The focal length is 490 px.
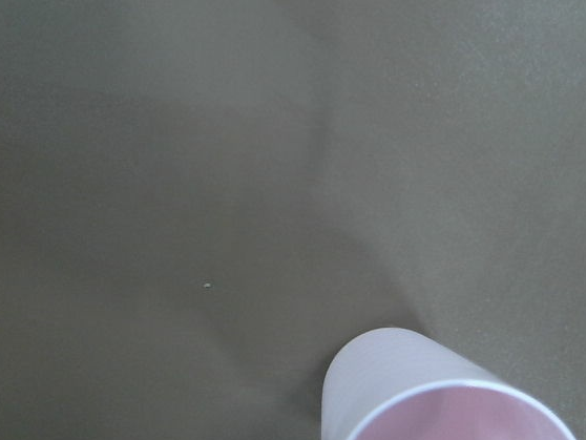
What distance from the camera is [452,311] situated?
214 millimetres

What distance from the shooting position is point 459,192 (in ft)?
0.701

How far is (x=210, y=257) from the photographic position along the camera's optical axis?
0.212m

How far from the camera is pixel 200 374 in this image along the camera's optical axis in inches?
8.39

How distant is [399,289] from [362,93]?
87 mm

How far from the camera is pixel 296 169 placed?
0.212 m

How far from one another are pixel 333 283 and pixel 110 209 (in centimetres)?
10.2

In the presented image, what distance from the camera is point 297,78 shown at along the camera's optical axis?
21.2 centimetres

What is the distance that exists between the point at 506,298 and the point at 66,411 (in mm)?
198

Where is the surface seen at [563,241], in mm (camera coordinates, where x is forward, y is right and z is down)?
(215, 118, 9)

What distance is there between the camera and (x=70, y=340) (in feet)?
0.696

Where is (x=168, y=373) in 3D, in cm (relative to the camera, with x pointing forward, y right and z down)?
(21.3, -5.4, 6.7)

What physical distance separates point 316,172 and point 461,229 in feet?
0.223

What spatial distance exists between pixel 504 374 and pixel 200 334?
0.440 feet

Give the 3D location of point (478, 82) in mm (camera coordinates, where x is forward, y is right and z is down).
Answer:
(213, 81, -60)

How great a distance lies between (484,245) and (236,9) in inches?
5.86

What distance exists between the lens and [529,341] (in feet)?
0.705

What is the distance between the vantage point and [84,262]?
212 mm
